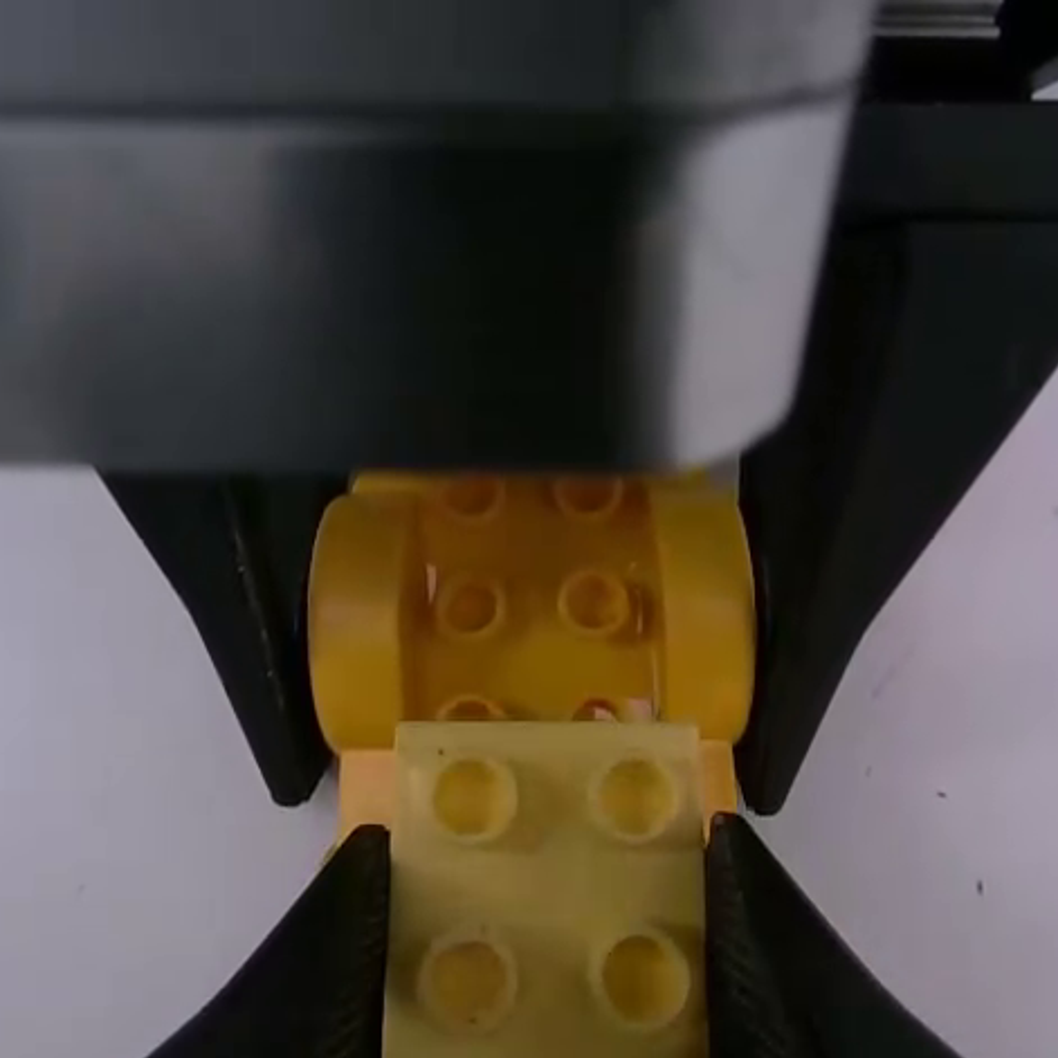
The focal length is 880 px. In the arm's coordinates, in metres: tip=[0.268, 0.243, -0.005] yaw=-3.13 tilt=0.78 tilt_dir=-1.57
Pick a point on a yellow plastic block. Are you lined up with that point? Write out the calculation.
Yellow plastic block: at (546, 843)
Spot straight below the gripper: (548, 872)
Offset right in the picture ≈ -0.001 m
Offset up in the picture ≈ 0.003 m
Picture right, in the arm's axes = (cos(yaw), sin(yaw)) = (cos(-3.13), sin(-3.13)) = (-1.000, -0.012)
Picture up, in the arm's axes = (-sin(yaw), cos(yaw)) = (0.012, -1.000)
Move = offset right · picture right + offset up · picture up = -0.001 · (-1.000, -0.012) + 0.003 · (0.012, -1.000) = (0.001, -0.003) m
Target = tip + move = (0.268, 0.243) + (0.001, -0.003) = (0.269, 0.240) m
Length of the move = √(0.001² + (-0.003)²) = 0.003 m
Lined up (within 0.02 m)? 0.003 < 0.02, so yes
